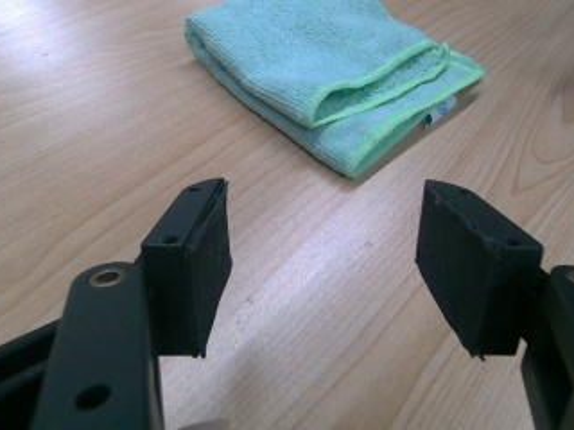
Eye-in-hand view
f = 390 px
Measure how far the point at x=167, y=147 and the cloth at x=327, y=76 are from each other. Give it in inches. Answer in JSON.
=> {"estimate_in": 3.4}
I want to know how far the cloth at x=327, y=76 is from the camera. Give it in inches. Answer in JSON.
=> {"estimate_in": 7.6}
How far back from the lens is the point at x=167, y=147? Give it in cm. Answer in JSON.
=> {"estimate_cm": 19.5}
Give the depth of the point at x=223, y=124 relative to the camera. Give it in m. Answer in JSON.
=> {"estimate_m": 0.206}
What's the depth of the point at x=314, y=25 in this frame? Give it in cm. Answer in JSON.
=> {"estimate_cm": 21.5}
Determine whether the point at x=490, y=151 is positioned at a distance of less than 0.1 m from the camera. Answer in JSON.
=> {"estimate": false}
